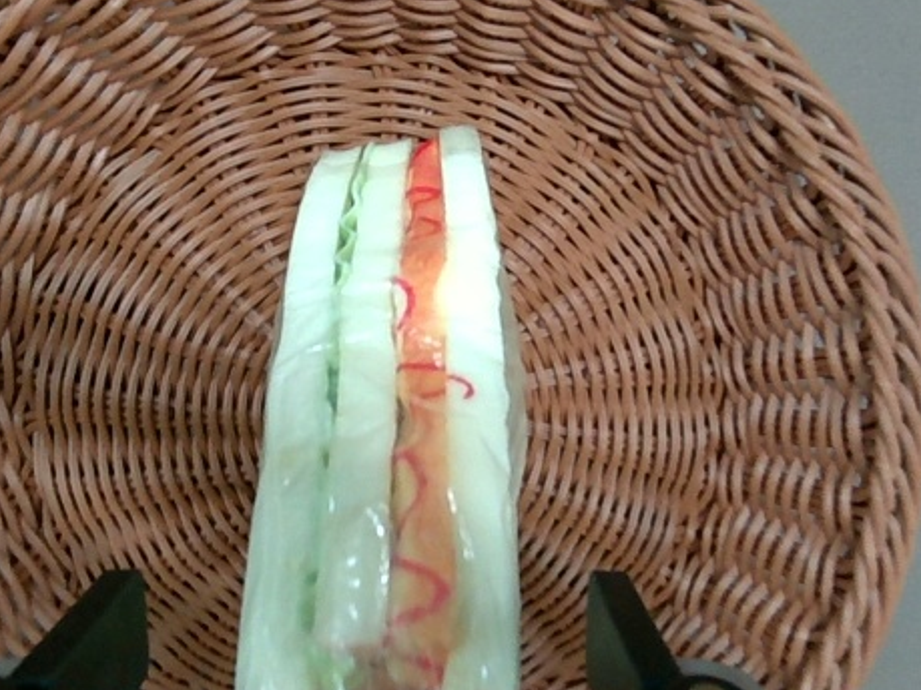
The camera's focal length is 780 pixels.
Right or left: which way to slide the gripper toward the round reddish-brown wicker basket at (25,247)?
Left.

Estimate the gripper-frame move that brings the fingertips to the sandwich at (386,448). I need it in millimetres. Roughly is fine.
4 millimeters right, 33 millimeters up, 9 millimeters back.

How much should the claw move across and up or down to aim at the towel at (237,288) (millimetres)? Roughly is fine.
I'd need a view that shows the towel, and this one doesn't.

